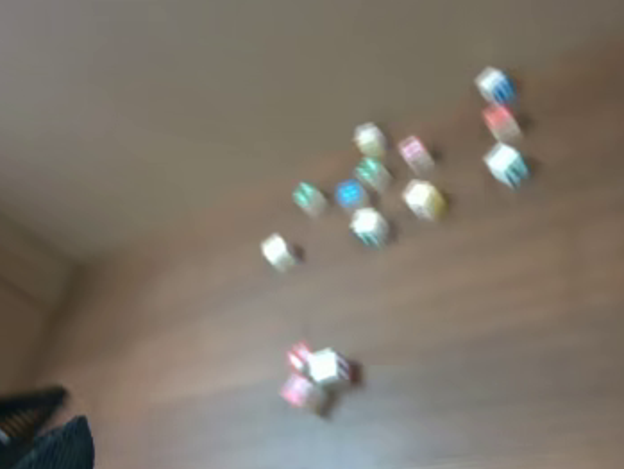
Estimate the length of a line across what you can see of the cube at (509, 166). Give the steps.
True size ~ 5.0 cm
Edges: (492, 149), (522, 180)
Size in pixels = sqrt((522 - 492)**2 + (180 - 149)**2) = 43 px
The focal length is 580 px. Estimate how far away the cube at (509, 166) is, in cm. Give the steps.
Depth = focal length * true size / size in pixels = 580 * 5.0 / 43 = 67.4 cm
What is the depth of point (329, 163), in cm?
91.3
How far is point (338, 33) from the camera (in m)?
0.75
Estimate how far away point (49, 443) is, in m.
0.08
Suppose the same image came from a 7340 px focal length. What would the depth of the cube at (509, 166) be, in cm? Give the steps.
Depth = focal length * true size / size in pixels = 7340 * 5.0 / 43 = 853.5 cm
